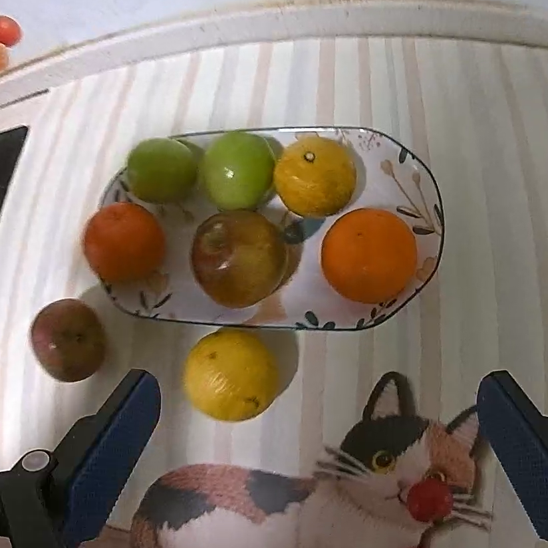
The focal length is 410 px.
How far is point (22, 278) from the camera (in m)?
0.34
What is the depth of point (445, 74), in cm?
35.4
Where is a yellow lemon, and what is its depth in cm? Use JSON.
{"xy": [231, 374], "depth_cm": 23.2}
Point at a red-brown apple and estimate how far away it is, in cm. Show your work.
Position in the image: (241, 257)
Endpoints: (195, 279), (283, 235)
Size in the image = sqrt((283 - 195)^2 + (279 - 235)^2) = 98 px
Physical size ≈ 6.4 cm
Depth = focal length * physical size / size in the image = 410 * 6.4 / 98 = 26.8 cm
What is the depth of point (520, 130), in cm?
32.7
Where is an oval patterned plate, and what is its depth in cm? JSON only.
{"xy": [420, 207], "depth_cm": 29.3}
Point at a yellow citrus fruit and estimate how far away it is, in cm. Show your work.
Position in the image: (315, 177)
Endpoints: (273, 176), (358, 176)
Size in the image = 358 - 273 = 85 px
Physical size ≈ 5.8 cm
Depth = focal length * physical size / size in the image = 410 * 5.8 / 85 = 28.0 cm
